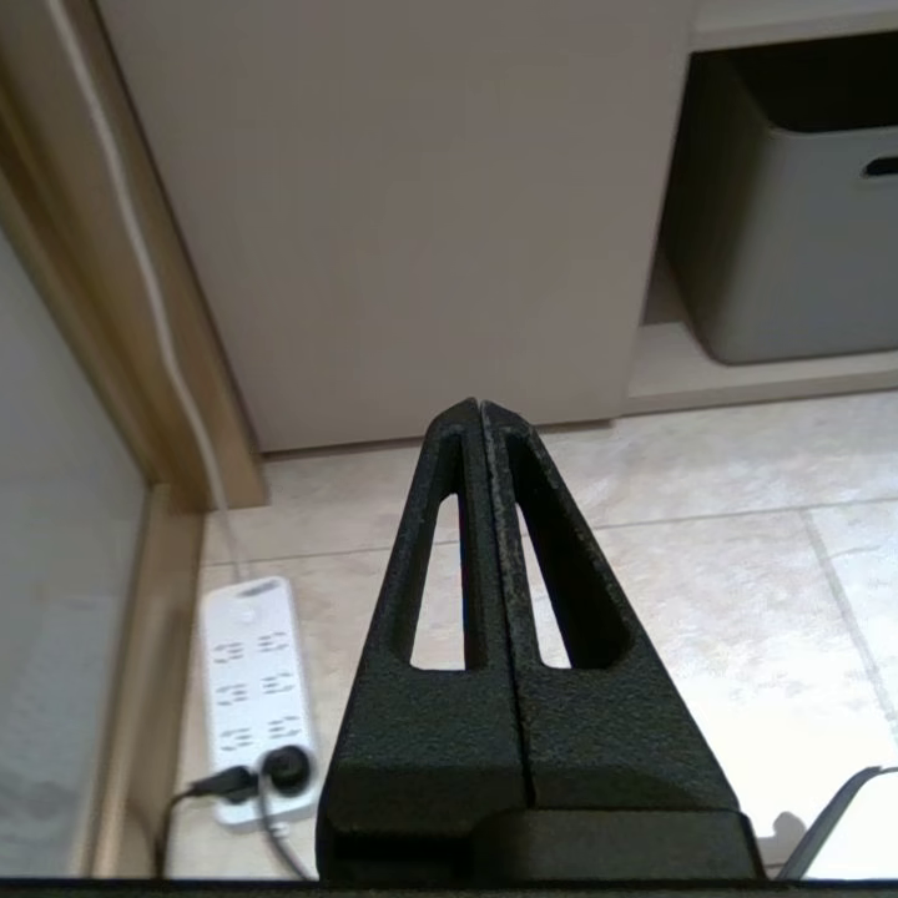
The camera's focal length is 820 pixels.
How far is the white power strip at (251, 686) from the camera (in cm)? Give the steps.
Real size ≈ 22.9 cm
Edge pixels: (234, 584), (274, 818)
Apparent size = √((274 − 234)² + (818 − 584)²) = 237 px
Depth = focal length × real size ÷ apparent size = 820 × 22.9 ÷ 237 = 79.2 cm
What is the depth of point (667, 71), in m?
0.603
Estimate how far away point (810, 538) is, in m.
0.840
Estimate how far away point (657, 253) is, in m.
1.058
